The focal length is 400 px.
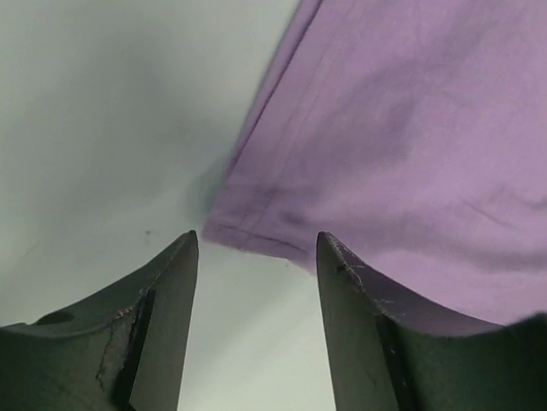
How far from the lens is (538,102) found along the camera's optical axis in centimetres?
23.3

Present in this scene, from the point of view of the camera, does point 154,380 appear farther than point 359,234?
No

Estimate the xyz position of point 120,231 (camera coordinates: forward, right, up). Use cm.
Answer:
(16.1, -6.2, -1.1)

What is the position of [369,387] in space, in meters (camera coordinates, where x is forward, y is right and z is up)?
(0.078, 0.018, -0.035)

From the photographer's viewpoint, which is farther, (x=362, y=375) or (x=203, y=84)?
(x=203, y=84)

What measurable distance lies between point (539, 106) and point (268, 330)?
200 mm

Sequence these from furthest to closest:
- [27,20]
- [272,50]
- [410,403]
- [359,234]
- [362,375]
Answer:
[359,234] → [272,50] → [27,20] → [362,375] → [410,403]

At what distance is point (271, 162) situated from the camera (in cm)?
17.7

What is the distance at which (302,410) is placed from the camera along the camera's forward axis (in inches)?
7.88

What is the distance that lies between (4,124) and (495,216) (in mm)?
236

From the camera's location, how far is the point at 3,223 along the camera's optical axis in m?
0.145

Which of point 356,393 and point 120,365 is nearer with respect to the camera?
point 120,365

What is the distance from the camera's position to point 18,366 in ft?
0.144

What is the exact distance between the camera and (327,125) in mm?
182

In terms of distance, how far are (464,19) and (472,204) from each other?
97 mm

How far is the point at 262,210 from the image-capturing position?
175 millimetres

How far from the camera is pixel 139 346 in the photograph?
0.076 metres

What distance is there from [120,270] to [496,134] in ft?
0.665

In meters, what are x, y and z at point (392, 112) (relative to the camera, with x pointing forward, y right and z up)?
(0.190, 0.056, 0.044)

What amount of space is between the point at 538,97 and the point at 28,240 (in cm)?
27.1

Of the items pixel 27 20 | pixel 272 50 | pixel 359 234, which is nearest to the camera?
pixel 27 20

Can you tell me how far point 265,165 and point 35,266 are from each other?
10.1cm

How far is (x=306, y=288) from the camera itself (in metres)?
0.194
